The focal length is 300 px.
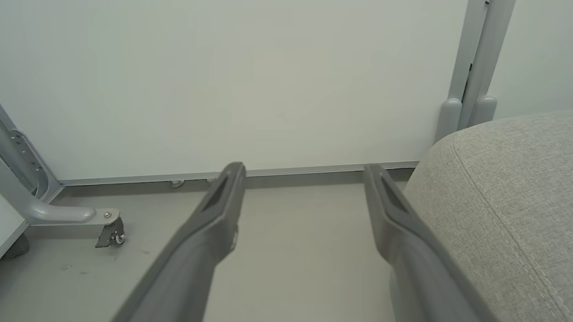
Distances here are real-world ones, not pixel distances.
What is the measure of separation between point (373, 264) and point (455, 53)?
0.435 meters

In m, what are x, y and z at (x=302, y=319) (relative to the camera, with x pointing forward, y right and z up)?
(0.526, 0.028, -0.276)

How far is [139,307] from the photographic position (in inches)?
2.48

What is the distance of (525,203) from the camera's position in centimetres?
24.3

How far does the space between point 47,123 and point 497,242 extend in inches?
33.63

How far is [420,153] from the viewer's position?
26.93 inches

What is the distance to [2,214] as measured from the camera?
61.9 centimetres

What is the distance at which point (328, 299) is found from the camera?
1.797 ft

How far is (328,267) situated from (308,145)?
0.866ft

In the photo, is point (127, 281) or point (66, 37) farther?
point (127, 281)

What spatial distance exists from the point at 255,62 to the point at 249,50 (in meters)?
0.026

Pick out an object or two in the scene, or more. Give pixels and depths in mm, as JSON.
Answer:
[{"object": "seat", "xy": [561, 196], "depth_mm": 233}]

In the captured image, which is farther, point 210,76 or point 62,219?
point 62,219

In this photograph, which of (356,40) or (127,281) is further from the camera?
(127,281)

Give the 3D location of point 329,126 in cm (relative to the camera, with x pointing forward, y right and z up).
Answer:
(64.9, 9.4, 7.5)

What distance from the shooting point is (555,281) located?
0.198 metres

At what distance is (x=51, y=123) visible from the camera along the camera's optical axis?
673mm

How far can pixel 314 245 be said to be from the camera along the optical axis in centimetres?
64.0
